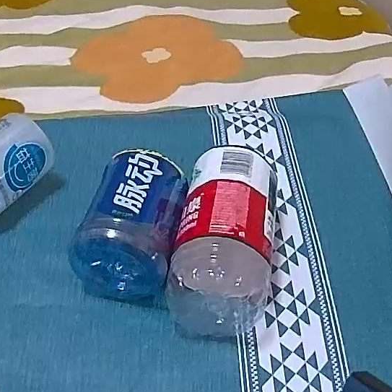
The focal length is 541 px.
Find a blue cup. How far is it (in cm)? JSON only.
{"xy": [130, 229], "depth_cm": 32.8}
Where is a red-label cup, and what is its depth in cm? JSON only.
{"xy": [223, 240], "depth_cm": 32.2}
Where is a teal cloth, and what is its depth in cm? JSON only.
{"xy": [43, 312], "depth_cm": 36.4}
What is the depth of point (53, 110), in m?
0.815
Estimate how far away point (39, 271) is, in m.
0.385
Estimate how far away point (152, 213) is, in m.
0.343
